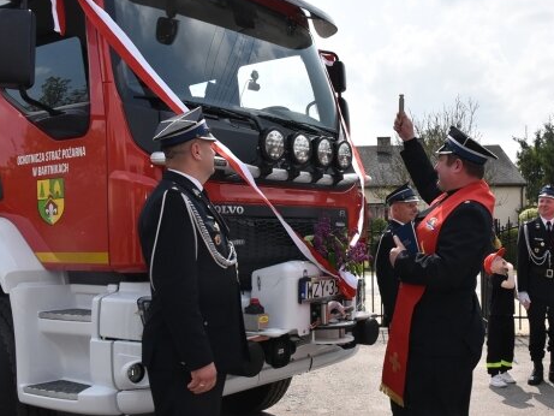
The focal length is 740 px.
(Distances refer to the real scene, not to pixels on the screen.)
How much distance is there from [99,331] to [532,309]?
4771 millimetres

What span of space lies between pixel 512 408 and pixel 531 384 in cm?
93

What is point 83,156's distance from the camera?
12.9 ft

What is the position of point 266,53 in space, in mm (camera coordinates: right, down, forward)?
(-67, -990, 4775)

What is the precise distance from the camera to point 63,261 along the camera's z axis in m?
4.06

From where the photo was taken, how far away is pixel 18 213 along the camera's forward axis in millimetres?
4291

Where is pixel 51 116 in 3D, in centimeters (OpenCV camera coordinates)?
(-121, -50, 411)

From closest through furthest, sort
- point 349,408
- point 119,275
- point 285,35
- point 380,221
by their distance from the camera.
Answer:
point 119,275
point 285,35
point 349,408
point 380,221

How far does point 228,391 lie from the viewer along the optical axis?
13.4 feet

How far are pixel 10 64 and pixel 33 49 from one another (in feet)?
0.46

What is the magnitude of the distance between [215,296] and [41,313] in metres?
1.35

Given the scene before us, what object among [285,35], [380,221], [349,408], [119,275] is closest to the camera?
[119,275]

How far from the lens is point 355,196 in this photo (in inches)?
201

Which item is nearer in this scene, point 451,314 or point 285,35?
point 451,314

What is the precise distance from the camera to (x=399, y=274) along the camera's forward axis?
349 centimetres

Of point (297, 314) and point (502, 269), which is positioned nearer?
point (297, 314)

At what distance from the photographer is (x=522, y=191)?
4680cm

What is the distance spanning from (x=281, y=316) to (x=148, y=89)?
139 cm

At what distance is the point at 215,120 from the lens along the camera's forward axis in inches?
165

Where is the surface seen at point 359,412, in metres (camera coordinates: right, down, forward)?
(0.68, 1.68, 6.05)

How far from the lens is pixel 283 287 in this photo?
402cm

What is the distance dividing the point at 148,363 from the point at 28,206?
1574 mm
